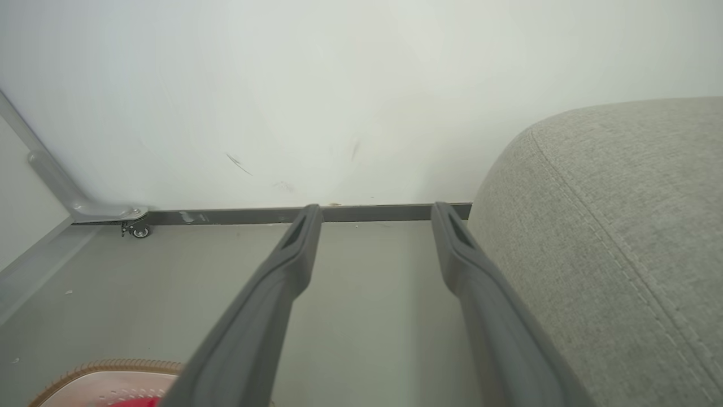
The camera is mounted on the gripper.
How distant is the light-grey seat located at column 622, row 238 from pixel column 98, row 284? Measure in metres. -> That's roughly 0.910 metres.
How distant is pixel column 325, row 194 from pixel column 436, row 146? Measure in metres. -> That's roughly 0.271 metres.
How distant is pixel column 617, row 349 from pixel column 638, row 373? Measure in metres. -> That's roughly 0.013 metres.
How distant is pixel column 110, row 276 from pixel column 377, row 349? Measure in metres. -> That's roughly 0.658 metres.
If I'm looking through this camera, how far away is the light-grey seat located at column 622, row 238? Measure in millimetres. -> The camera is 151 millimetres from the light-grey seat located at column 622, row 238.
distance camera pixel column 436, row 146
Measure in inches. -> 22.0 inches or so.
